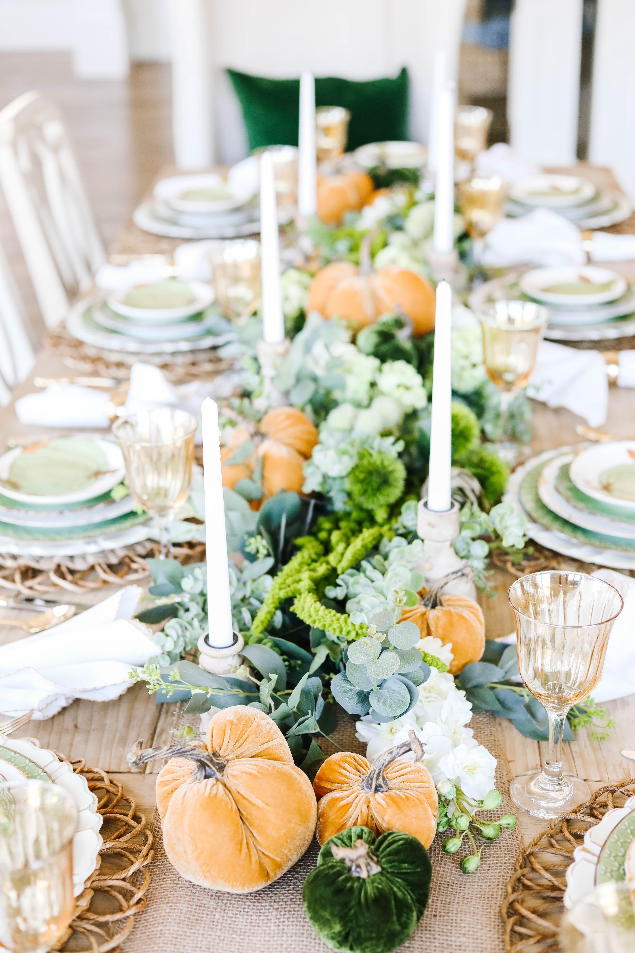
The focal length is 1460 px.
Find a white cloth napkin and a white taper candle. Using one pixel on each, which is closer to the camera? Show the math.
White cloth napkin: at (99, 401), depth ≈ 196.2 cm
White taper candle: at (216, 531), depth ≈ 127.7 cm
Compare the depths: 127.7 < 196.2
Answer: white taper candle
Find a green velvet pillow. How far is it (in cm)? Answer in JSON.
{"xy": [349, 93], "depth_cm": 373.4}
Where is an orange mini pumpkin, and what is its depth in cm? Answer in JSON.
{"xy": [233, 802], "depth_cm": 120.3}
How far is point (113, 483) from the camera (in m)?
1.729
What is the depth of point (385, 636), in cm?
128.2
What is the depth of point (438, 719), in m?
1.299
